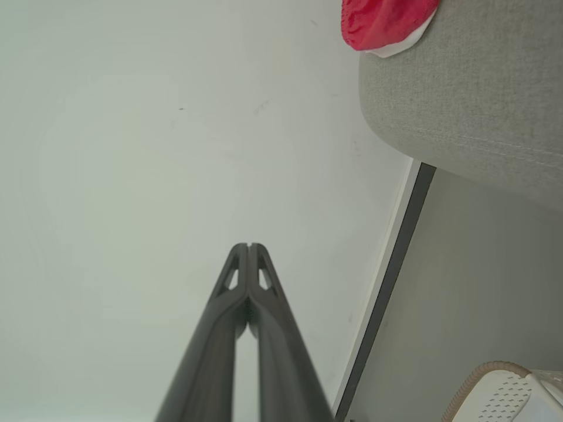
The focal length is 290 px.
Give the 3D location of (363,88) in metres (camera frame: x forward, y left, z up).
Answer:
(0.384, -0.103, 0.155)

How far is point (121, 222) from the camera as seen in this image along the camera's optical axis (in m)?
0.64

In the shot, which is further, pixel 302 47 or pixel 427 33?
pixel 302 47

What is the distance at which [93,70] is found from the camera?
0.54 m

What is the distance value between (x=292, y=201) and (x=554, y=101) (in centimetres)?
54.4

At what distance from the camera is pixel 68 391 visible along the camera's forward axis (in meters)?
0.79

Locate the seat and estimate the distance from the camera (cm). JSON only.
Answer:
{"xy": [511, 99], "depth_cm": 18.3}

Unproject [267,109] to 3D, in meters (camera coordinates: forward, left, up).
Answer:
(0.614, 0.032, 0.211)

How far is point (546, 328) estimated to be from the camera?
0.45 metres

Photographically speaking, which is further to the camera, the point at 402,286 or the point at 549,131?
the point at 402,286

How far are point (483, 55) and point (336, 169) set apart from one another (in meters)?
0.48

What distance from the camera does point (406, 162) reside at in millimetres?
697

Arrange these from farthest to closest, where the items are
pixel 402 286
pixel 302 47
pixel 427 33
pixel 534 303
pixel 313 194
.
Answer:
pixel 402 286
pixel 313 194
pixel 302 47
pixel 534 303
pixel 427 33

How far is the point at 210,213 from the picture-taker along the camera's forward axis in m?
0.67

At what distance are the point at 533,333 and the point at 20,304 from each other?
113.1cm

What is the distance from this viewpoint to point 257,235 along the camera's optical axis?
0.70 m

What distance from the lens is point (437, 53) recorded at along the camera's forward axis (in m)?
0.24

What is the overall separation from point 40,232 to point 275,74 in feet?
2.13
